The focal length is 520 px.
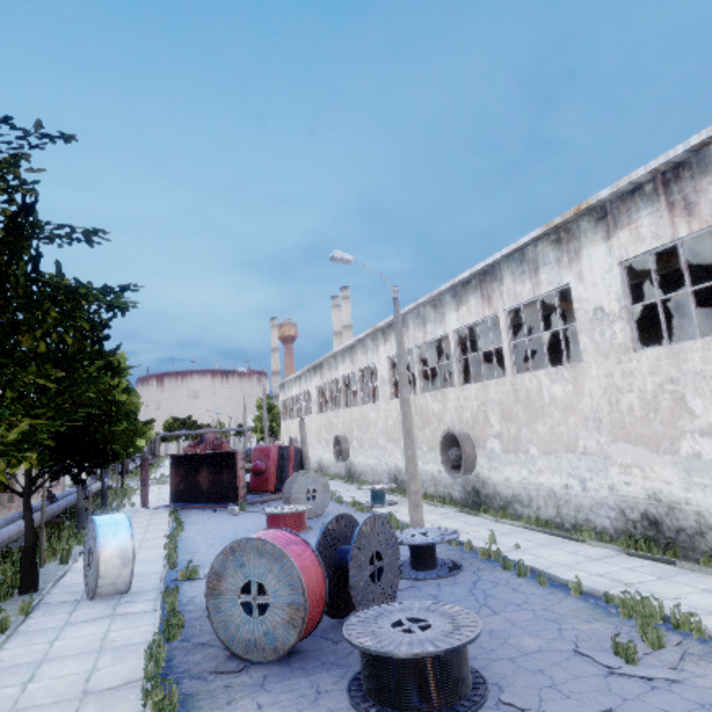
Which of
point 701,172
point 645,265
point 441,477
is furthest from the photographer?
point 441,477

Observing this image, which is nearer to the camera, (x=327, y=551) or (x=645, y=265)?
(x=327, y=551)

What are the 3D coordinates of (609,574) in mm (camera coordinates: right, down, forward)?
(6051, 5180, 12938)

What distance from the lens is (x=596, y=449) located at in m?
16.4

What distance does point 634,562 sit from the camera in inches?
544

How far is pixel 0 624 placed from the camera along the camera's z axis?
1157 centimetres

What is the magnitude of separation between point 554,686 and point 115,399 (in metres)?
13.4

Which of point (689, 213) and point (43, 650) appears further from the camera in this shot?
point (689, 213)

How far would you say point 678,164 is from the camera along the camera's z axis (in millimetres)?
13256

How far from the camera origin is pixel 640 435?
14.8m

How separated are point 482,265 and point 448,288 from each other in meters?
3.17

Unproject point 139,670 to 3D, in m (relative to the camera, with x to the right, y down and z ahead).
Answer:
(-3.73, 5.38, 9.16)

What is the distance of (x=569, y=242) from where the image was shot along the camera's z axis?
17032 millimetres

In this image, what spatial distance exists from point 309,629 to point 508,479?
13.1 meters

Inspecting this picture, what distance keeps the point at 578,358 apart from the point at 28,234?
1963 centimetres

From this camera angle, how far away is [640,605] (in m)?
10.1

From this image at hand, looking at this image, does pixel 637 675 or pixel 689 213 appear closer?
pixel 637 675

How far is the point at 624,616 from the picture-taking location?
33.6 feet

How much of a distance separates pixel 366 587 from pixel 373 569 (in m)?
0.41

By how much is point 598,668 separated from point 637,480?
26.1 feet

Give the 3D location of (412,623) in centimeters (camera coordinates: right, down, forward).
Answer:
(88, 420, 851)

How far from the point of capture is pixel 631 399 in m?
15.1

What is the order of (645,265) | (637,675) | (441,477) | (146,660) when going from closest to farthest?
(637,675)
(146,660)
(645,265)
(441,477)
